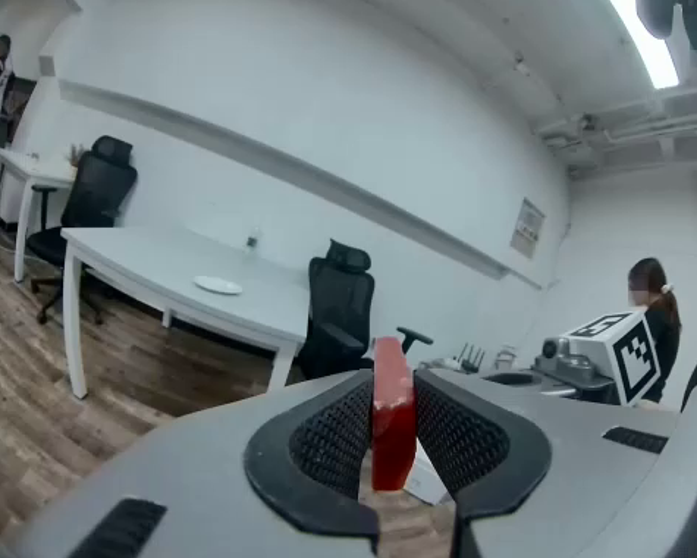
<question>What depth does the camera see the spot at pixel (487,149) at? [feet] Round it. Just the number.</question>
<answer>5</answer>
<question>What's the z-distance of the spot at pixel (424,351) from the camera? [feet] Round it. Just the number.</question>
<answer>6</answer>
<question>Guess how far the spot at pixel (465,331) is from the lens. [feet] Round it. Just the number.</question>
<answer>6</answer>
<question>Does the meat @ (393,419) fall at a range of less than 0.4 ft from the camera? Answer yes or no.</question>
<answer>yes</answer>
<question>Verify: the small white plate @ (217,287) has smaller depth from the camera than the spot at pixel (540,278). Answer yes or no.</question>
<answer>yes</answer>
